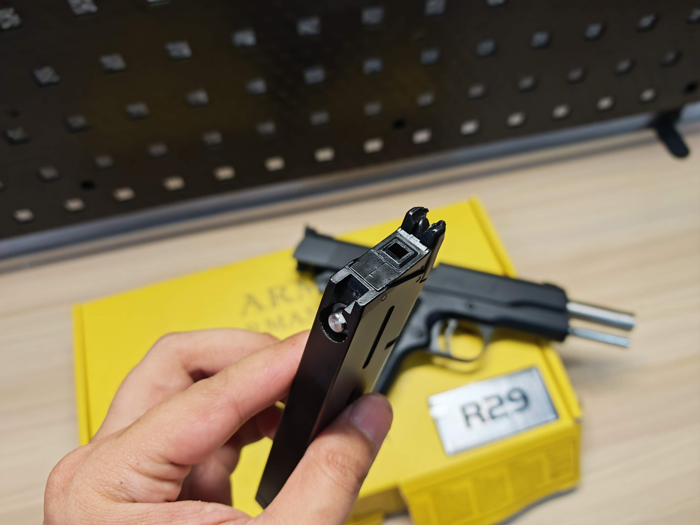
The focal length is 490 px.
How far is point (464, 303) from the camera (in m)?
0.288
